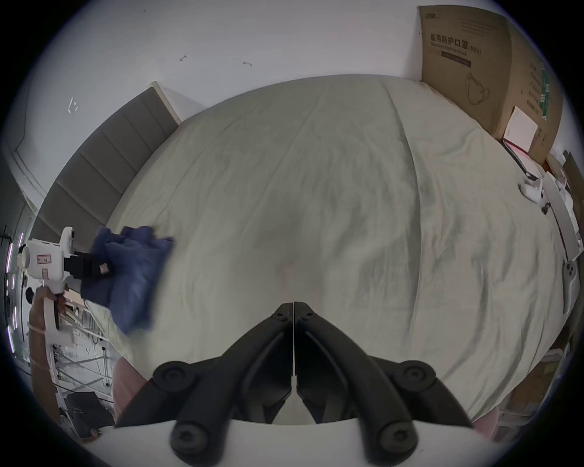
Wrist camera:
A straight line from the surface at [410, 266] to the surface at [414, 345] would be 8.3 cm long.
The estimated depth of the surface at [382, 147] from the camera is 24.6 cm.
The surface at [432, 251] is at a depth of 15.2 cm.
Comparing the surface at [293, 307] and the surface at [241, 331], the smaller distance from the camera belongs to the surface at [293, 307].
Straight-line distance, the surface at [293, 307] to the surface at [382, 147]: 28.7 cm.
The surface at [414, 345] sits 11.5 cm from the camera.
In this image, the depth of the surface at [410, 266] is roughly 15.2 cm.
